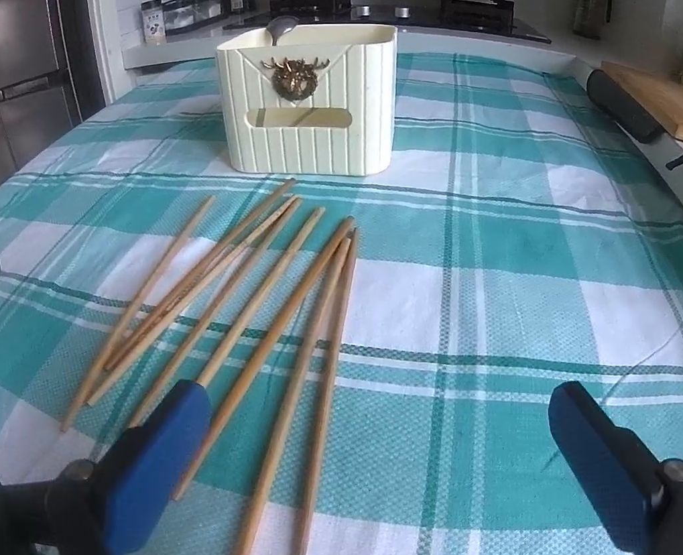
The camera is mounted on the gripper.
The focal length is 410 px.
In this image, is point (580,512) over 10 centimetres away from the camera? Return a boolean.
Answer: true
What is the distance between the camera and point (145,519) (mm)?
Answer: 71 millimetres from the camera.
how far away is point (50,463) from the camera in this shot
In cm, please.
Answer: The depth is 16.8 centimetres.
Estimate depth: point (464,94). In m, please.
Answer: It's 0.544 metres away.
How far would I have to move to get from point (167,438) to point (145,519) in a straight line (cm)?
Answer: It's about 2.1 centimetres.
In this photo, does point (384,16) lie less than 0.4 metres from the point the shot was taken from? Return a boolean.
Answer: false
